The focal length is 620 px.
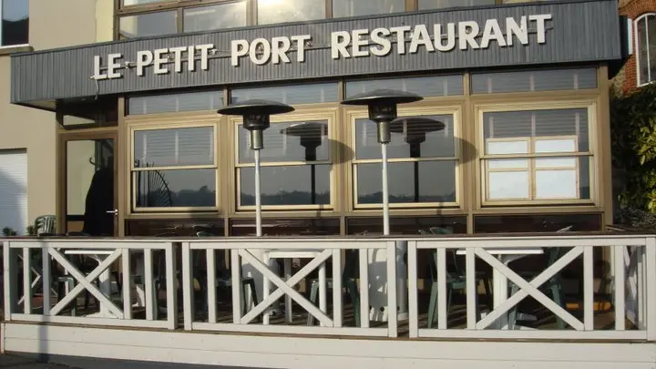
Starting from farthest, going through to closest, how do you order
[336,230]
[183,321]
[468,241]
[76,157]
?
1. [76,157]
2. [336,230]
3. [183,321]
4. [468,241]

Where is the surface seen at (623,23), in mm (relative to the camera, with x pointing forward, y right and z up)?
(6461, 3091, 1686)

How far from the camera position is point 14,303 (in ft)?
19.9

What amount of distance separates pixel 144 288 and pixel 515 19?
4695mm

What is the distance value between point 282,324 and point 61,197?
170 inches

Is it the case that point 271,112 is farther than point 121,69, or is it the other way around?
point 121,69

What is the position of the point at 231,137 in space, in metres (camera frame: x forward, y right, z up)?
(7.30, -1.14, 0.56)

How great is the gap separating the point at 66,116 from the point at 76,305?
10.0 ft

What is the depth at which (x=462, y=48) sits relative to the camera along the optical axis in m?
6.57

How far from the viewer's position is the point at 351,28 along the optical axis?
682 cm

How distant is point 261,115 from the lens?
6242mm

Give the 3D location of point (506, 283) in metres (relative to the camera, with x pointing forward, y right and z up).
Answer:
(5.18, 1.49, -0.83)

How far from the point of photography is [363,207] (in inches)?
274

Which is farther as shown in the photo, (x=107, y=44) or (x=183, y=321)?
(x=107, y=44)

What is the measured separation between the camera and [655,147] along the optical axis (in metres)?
7.84

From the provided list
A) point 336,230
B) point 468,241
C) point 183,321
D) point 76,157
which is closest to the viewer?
point 468,241

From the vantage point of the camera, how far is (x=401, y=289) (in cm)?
588

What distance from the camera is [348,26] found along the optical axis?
6820 millimetres

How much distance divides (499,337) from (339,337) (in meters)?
1.27

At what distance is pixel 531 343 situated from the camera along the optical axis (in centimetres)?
475

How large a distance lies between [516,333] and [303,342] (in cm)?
171

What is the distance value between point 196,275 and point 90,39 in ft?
22.2

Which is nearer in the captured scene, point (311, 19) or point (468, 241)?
point (468, 241)
